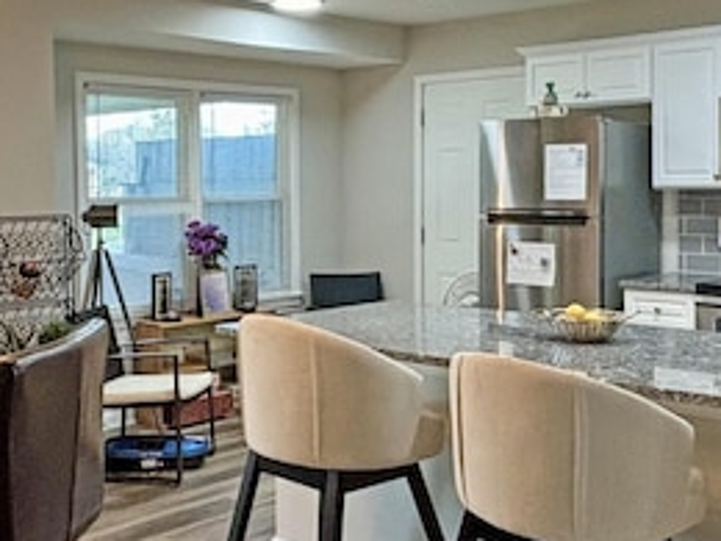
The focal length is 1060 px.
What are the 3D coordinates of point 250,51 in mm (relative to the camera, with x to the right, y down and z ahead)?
(-636, -1269, 6021)

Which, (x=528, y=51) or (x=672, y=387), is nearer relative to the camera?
(x=672, y=387)

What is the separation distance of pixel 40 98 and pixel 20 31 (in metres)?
0.31

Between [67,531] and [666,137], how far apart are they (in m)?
4.26

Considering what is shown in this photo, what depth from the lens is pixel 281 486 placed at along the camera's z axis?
153 inches

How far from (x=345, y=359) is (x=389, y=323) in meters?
0.81

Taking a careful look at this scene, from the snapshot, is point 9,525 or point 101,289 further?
point 101,289

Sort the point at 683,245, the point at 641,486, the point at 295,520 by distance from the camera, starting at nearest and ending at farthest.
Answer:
the point at 641,486, the point at 295,520, the point at 683,245

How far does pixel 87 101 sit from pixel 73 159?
1.11ft

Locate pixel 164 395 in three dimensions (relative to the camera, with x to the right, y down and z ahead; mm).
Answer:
(-874, 552, 4705)

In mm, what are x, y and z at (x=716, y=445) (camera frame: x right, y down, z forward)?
(854, 416, 2625)

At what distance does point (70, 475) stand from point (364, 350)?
104 cm

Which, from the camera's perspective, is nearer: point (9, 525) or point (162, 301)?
point (9, 525)

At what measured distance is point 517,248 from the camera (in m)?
5.62

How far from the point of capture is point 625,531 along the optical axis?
86.2 inches

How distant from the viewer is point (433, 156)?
22.4ft

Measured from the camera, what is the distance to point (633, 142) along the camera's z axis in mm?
5452

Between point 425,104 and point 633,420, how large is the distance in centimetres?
486

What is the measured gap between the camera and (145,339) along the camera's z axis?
5.65m

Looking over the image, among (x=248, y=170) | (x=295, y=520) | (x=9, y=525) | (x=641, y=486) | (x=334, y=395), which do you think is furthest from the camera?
(x=248, y=170)

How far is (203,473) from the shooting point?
4.89m

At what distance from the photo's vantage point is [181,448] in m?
4.85

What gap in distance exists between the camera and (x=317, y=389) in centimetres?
271
